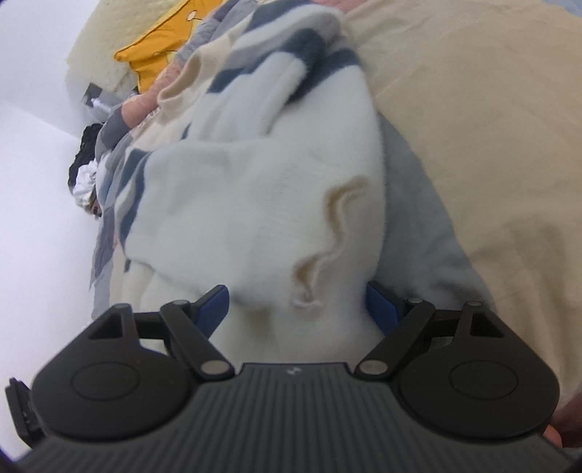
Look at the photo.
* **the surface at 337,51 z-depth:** 20.4 cm
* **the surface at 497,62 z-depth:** 12.4 cm
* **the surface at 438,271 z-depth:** 12.2 cm
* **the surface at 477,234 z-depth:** 11.4 cm
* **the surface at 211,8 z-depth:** 62.5 cm
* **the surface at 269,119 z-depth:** 19.9 cm
